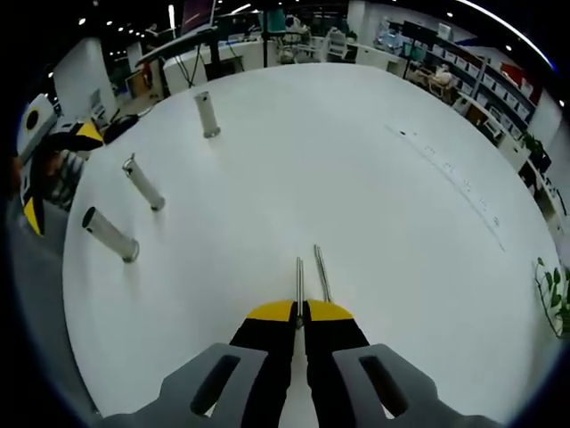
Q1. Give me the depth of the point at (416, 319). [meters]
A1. 0.112 m

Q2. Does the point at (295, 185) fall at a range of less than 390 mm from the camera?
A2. yes

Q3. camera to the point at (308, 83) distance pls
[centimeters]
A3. 36.0 cm

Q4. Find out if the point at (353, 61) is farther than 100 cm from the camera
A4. yes

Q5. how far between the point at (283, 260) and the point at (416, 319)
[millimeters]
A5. 120 mm

